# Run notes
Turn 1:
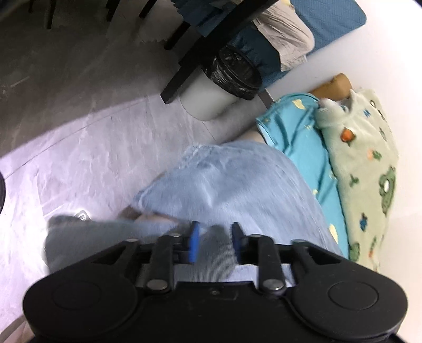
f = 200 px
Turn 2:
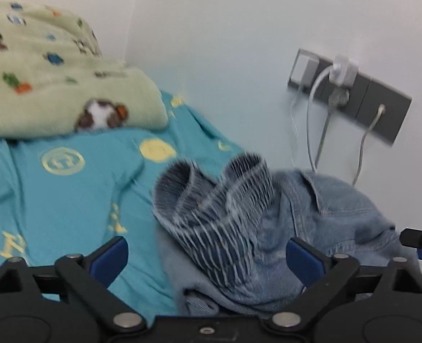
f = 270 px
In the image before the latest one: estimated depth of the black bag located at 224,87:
60.0 centimetres
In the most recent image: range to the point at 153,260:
26.8 centimetres
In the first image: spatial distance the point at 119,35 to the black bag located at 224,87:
60.3 centimetres
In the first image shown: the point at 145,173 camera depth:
59.2 centimetres
